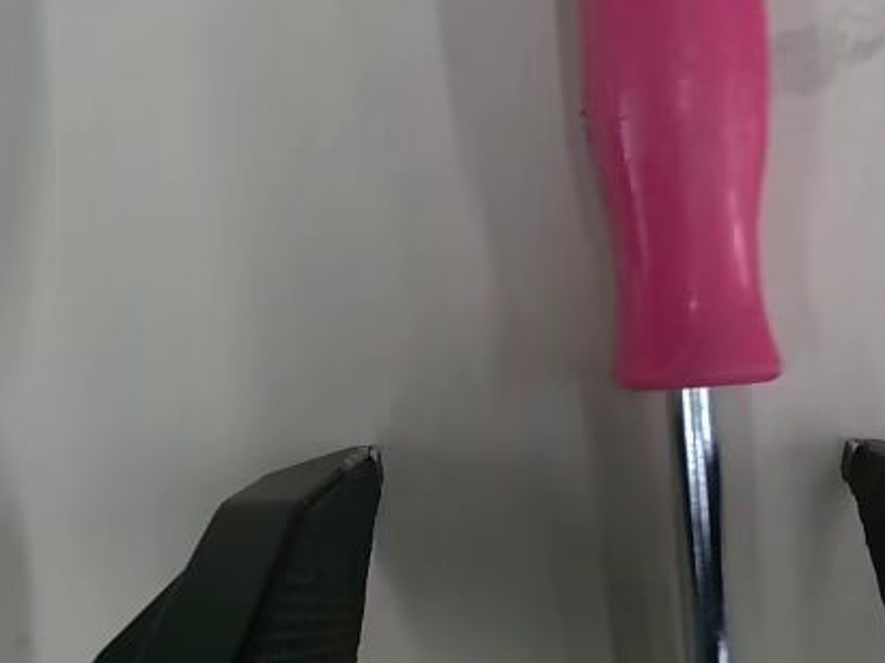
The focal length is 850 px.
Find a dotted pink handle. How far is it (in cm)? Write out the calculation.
Pixel: (672, 13)
Endpoints: (591, 133), (768, 123)
Size in pixels = sqrt((768 - 591)^2 + (133 - 123)^2) = 177 px
Actual size ≈ 1.8 cm
Depth = focal length * actual size / size in pixels = 850 * 1.8 / 177 = 8.6 cm
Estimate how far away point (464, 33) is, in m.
0.100
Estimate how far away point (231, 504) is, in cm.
7.7
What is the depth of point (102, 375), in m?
0.101
